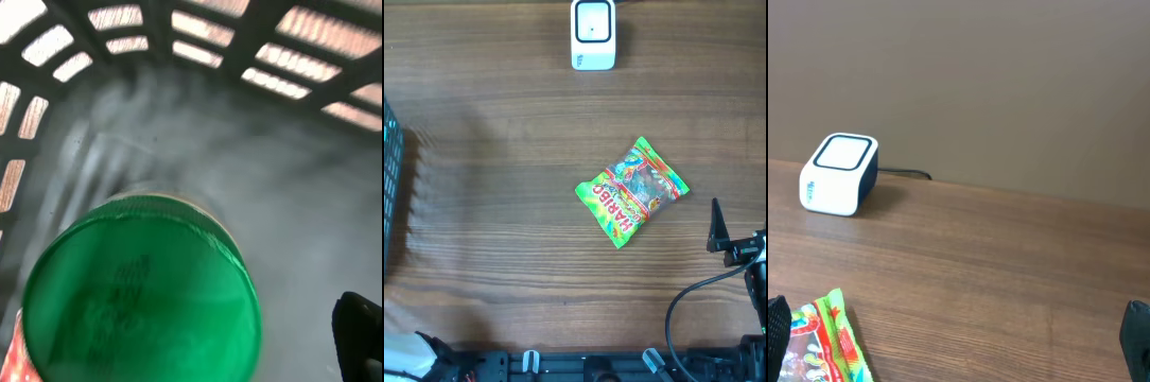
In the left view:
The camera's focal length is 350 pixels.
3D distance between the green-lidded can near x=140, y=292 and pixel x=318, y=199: 4.5 in
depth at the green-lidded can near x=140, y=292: 3.5 in
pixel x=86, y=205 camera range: 6.7 in
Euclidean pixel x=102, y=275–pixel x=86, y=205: 3.4 in
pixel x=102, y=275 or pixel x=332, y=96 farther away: Pixel x=332, y=96
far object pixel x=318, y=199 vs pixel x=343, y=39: Pixel x=318, y=199
